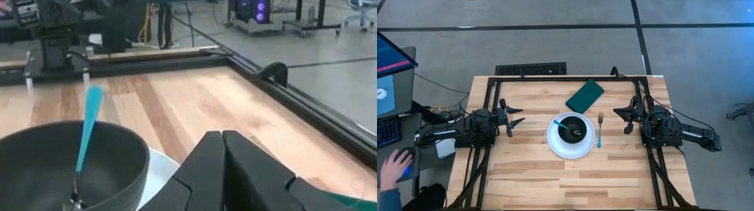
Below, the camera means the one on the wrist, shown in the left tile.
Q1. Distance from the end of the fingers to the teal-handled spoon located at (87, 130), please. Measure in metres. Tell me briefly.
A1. Close to 0.269 meters.

